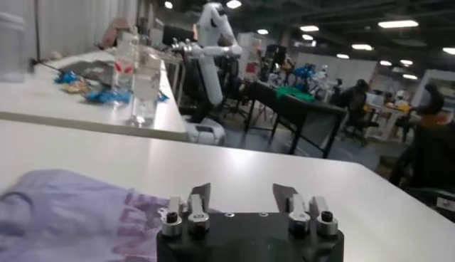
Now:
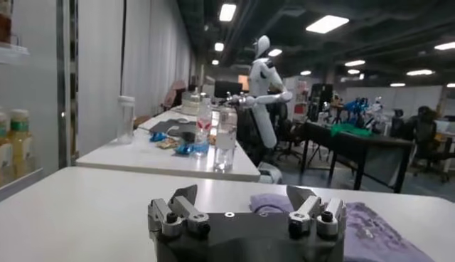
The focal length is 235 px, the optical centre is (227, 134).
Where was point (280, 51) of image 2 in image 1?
[239, 4]
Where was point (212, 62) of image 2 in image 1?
[165, 4]
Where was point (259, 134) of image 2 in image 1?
[205, 89]
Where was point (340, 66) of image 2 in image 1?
[296, 30]
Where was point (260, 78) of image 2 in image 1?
[210, 26]
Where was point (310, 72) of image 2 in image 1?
[267, 32]
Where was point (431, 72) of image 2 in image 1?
[371, 48]
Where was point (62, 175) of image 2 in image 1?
out of view
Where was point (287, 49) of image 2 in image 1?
[247, 2]
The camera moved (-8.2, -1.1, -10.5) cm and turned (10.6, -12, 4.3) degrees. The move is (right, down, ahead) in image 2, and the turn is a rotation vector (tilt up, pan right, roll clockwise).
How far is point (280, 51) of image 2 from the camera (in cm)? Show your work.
Same point in image 1: (239, 4)
Lens distortion: small
Without the rotation = (239, 4) rotated by (-10.6, 12, -4.3) degrees = (279, 51)
Parallax in x = 279 - 280 = -1 px, too small to triangulate
Depth by eye ≈ 768.9 cm
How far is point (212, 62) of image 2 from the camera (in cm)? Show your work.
Same point in image 1: (165, 4)
Lens distortion: small
Without the rotation = (165, 4) rotated by (-10.6, 12, -4.3) degrees = (211, 62)
Parallax in x = 211 - 212 = -1 px, too small to triangulate
Depth by eye ≈ 740.2 cm
